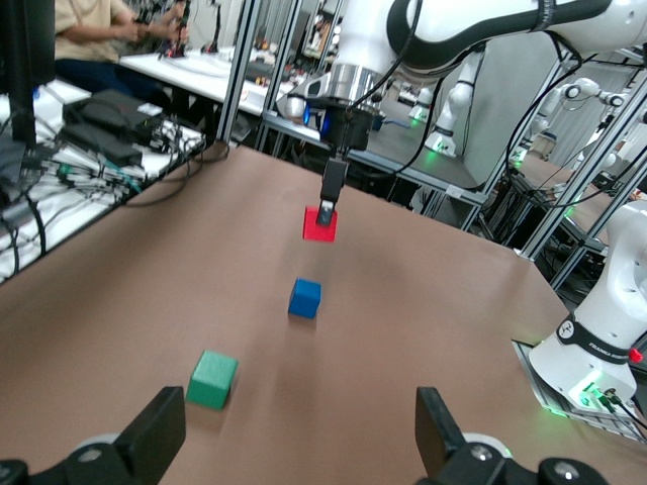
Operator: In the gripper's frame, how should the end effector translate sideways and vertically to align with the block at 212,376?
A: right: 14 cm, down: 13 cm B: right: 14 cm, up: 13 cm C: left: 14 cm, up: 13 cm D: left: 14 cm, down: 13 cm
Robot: D
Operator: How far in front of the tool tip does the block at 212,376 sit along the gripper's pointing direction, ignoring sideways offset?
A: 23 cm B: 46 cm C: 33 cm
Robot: C
